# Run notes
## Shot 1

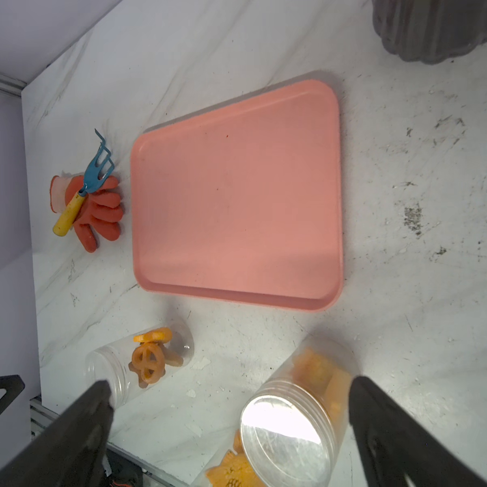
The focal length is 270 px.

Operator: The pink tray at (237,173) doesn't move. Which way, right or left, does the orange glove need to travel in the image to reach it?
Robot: right
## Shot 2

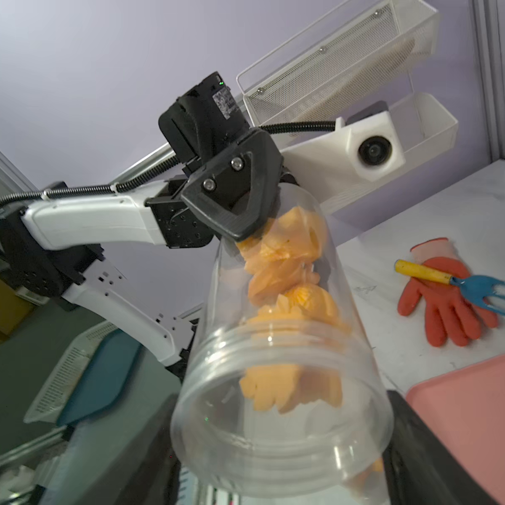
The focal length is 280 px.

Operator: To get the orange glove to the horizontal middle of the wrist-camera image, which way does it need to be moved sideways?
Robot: left
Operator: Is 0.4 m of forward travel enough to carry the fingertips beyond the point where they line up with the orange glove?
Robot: yep
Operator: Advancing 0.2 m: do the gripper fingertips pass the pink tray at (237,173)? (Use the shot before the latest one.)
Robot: nope
